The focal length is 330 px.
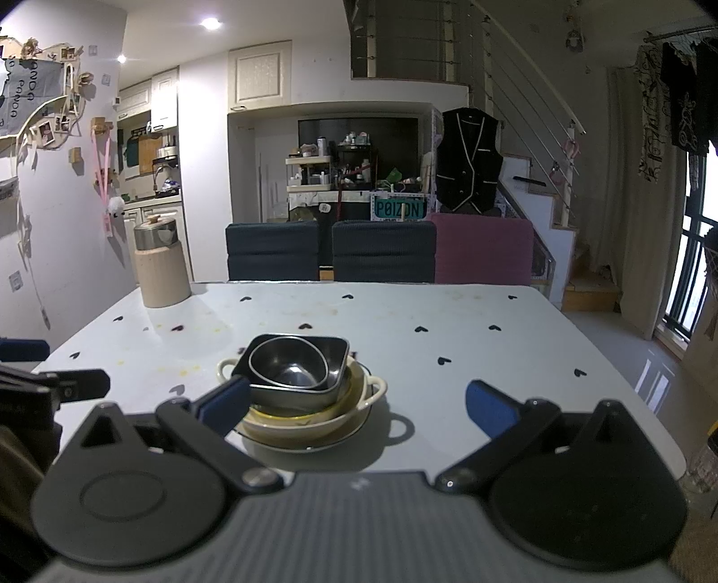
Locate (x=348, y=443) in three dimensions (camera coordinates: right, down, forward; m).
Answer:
(-0.020, 0.172, 0.406)

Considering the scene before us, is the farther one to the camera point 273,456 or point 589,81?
point 589,81

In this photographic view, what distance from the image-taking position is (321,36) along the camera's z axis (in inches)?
64.08

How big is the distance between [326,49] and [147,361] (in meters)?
2.116

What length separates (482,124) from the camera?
175.3 centimetres

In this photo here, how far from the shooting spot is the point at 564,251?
2.101 metres

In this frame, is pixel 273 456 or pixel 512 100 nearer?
pixel 273 456

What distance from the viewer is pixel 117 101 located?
3.300 feet

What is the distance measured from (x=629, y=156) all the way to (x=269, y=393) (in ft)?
9.384

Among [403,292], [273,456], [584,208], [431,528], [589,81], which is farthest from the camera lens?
[584,208]

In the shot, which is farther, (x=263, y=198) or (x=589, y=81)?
(x=263, y=198)

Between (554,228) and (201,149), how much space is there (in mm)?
2573

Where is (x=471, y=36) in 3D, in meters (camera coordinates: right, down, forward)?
(0.665, -1.674, 1.458)

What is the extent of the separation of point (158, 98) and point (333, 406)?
2.824m

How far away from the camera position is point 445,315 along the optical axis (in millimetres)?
730

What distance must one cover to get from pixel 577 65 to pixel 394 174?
1675 millimetres

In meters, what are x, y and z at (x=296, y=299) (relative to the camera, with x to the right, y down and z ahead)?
(-0.164, -0.026, 0.810)

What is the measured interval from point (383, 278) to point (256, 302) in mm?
518

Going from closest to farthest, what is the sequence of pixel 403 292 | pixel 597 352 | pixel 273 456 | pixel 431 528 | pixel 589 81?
pixel 431 528, pixel 273 456, pixel 597 352, pixel 403 292, pixel 589 81

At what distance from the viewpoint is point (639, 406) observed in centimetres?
40.8

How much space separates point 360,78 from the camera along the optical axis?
5.727ft

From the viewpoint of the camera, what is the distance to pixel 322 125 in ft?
7.161

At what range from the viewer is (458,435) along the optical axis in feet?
1.353
